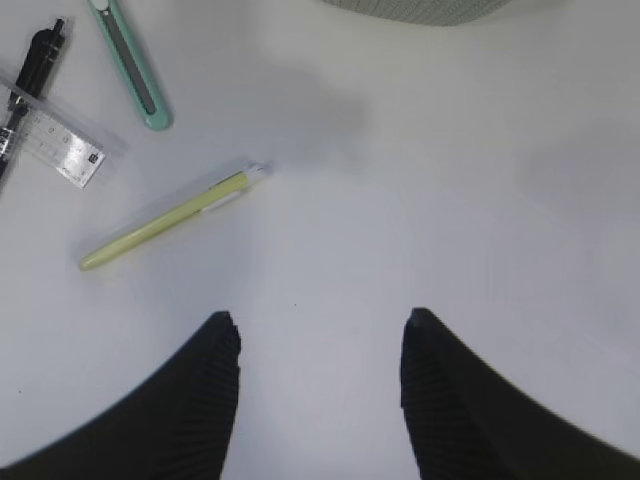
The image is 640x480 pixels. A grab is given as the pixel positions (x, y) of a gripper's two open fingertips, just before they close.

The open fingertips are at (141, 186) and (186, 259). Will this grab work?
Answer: Yes

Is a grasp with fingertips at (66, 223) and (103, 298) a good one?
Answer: No

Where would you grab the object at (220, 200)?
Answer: [[163, 194], [188, 238]]

